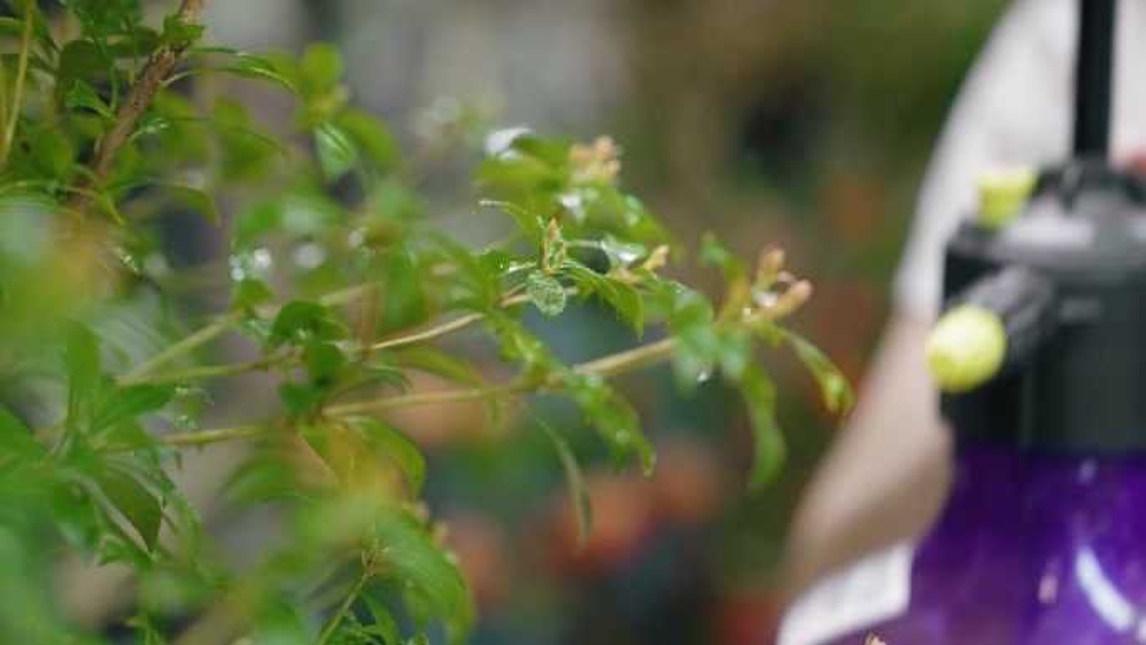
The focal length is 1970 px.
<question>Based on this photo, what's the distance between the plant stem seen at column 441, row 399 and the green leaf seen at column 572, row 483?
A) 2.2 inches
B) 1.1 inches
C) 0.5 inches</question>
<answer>A</answer>
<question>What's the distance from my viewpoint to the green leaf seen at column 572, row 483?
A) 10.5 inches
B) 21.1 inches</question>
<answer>B</answer>
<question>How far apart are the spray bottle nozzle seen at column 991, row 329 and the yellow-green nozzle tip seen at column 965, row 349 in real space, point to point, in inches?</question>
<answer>0.3 inches</answer>
